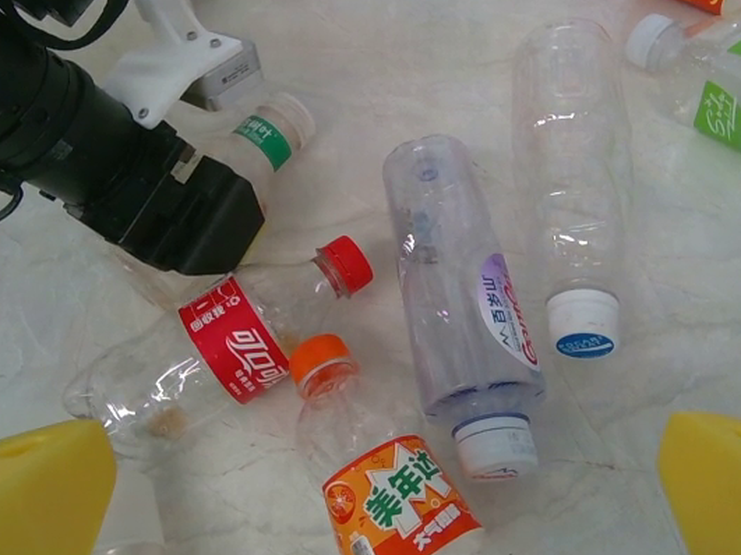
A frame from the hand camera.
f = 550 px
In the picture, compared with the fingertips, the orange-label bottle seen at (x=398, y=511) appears lower.
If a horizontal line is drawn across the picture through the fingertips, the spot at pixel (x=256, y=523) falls below it.
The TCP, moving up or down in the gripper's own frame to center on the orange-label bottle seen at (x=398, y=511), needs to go 10.0 centimeters down.
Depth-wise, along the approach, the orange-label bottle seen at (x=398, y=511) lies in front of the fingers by 6.3 centimeters.
